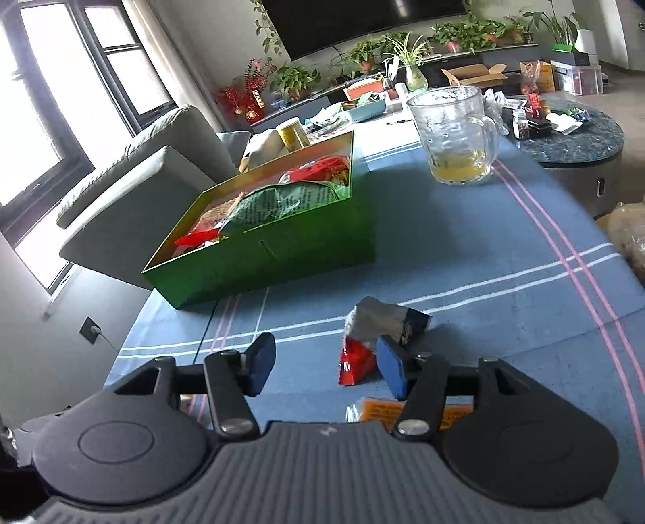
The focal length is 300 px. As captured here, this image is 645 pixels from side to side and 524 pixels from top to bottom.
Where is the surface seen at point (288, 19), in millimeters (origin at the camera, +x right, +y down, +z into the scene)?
(-299, -1981, 1776)

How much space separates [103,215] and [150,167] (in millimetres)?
198

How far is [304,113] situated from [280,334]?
7.593ft

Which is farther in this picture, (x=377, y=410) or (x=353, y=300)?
(x=353, y=300)

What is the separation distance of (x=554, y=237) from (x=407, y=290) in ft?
0.458

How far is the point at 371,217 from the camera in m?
0.315

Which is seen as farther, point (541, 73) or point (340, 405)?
point (541, 73)

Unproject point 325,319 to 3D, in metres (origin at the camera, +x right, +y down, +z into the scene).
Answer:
(0.000, 0.043, 0.246)

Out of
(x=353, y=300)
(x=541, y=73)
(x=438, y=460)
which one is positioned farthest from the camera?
(x=541, y=73)

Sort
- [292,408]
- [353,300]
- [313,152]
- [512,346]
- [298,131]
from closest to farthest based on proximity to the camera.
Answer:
[512,346]
[292,408]
[353,300]
[313,152]
[298,131]

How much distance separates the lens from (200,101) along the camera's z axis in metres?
1.962

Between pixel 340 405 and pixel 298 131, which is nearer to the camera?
pixel 340 405

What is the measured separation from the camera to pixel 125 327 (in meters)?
1.114

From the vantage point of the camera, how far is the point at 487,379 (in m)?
0.071

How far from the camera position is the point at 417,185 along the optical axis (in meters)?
0.339

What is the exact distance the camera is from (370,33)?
6.037 ft

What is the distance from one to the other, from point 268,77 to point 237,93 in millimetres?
284

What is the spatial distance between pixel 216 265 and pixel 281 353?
0.402 ft

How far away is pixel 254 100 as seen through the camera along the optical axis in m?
2.135

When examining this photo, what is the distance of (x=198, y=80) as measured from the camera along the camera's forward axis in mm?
1942

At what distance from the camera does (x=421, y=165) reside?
1.218 ft

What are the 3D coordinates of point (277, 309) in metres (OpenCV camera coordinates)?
(-0.045, 0.040, 0.278)

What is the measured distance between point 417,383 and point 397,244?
214mm
